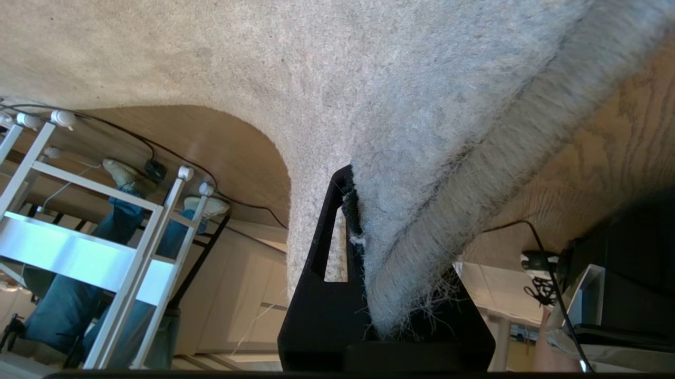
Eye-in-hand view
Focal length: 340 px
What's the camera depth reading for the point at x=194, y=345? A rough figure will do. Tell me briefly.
2.1 m from the camera.
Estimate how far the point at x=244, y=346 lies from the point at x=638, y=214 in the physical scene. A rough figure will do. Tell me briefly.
roughly 2.5 m
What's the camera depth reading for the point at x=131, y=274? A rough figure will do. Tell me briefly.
Depth: 1.0 m.
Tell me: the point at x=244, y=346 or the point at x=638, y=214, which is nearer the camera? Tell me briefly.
Should be the point at x=638, y=214.
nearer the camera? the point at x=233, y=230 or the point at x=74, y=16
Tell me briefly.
That's the point at x=74, y=16.
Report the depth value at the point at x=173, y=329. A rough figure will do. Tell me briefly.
1.7 m, roughly.
